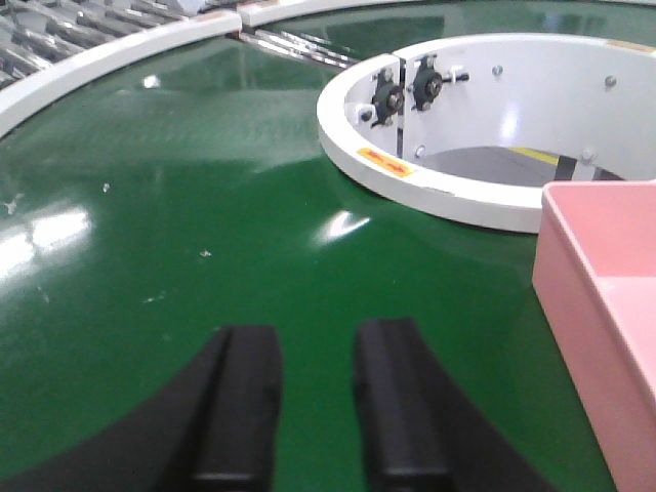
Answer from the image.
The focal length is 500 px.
Input: Hey, which is nearer the camera, the bin near <606, 306> or the belt near <185, 183>?
Output: the bin
Input: Which has more distance from the camera: the surface at <601, 337> or the surface at <29, 142>?
Output: the surface at <29, 142>
Input: 0.4 metres: is the surface at <407, 175> farther than that from the camera? Answer yes or no.
Output: yes
Input: what is distance between the bin near <606, 306> and the surface at <620, 336>
I need it in metres. Roughly is fine.
Output: approx. 0.02 metres
Input: I want to know how far the surface at <34, 477> is from the camera. I need it in metres. Roughly is fine.
Output: approx. 0.06 metres
Input: What's the distance from my viewpoint to the surface at <60, 362>? I need it in metres. Roughly is fine.
Output: approx. 0.43 metres
